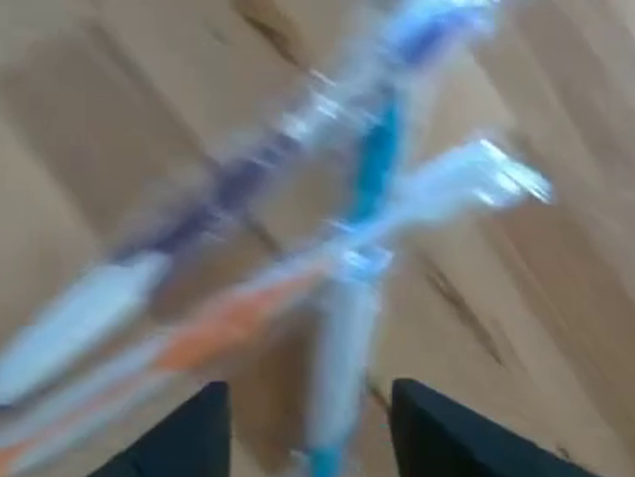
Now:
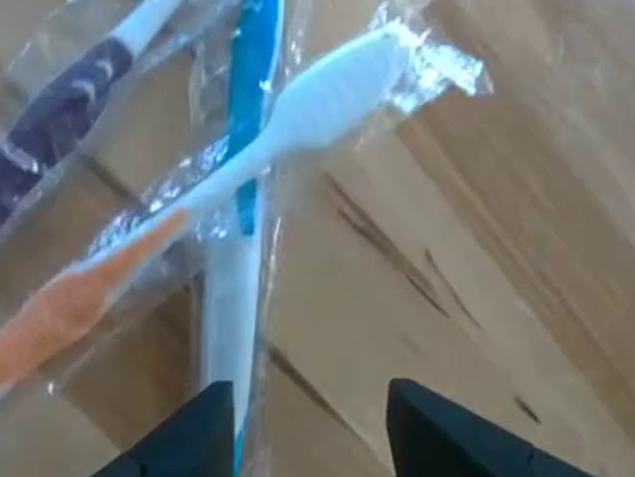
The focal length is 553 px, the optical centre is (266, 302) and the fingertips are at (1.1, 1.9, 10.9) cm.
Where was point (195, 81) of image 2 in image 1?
[337, 170]
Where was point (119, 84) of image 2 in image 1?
[286, 164]
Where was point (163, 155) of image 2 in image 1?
[306, 218]
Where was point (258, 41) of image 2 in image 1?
[385, 145]
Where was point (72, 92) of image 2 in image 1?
[253, 165]
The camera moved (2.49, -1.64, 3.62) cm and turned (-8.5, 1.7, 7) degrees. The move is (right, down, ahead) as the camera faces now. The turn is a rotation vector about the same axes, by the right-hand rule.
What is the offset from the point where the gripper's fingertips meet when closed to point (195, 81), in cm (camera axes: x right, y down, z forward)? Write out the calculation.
Match in image 1: (337, 170)
Lens distortion: small
Without the rotation = (337, 170) rotated by (8.5, -1.7, -7) degrees = (301, 73)
Disparity in x = 301 − 195 = 106 px
Pixels from centre = 301 − 266 = 35 px
Depth = (focal length × move right − pixels from centre × move ahead) / disparity = (553 × 2.49 − 35 × 3.62) / 106 = (1376.97 − 126.7) / 106 = 1250.27 / 106 = 11.8 cm
Right of the camera = (x − centre x) × depth / focal length = (195 − 266) × 11.8 / 553 = -1.5 cm
Down from the camera = (y − centre y) × depth / focal length = (81 − 302) × 11.8 / 553 = -4.7 cm
From the fingertips = (right, down, depth) − fingertips = (-1.5, -4.7, 11.8) − (1.1, 1.9, 10.9) = (-2.6, -6.6, 0.9) cm
Would the fingertips close on that exact spot? no
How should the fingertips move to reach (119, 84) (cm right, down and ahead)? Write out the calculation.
Match in image 1: (286, 164)
Lens distortion: small
Without the rotation = (286, 164) rotated by (8.5, -1.7, -7) degrees = (247, 73)
Disparity in x = 247 − 119 = 128 px
Pixels from centre = 247 − 266 = -19 px
Depth = (focal length × move right − pixels from centre × move ahead) / disparity = (553 × 2.49 − (-19) × 3.62) / 128 = (1376.97 − (-68.78)) / 128 = 1445.75 / 128 = 11.3 cm
Right of the camera = (x − centre x) × depth / focal length = (119 − 266) × 11.3 / 553 = -3.0 cm
Down from the camera = (y − centre y) × depth / focal length = (84 − 302) × 11.3 / 553 = -4.5 cm
From the fingertips = (right, down, depth) − fingertips = (-3.0, -4.5, 11.3) − (1.1, 1.9, 10.9) = (-4.1, -6.4, 0.4) cm
Would the fingertips close on that exact spot? no
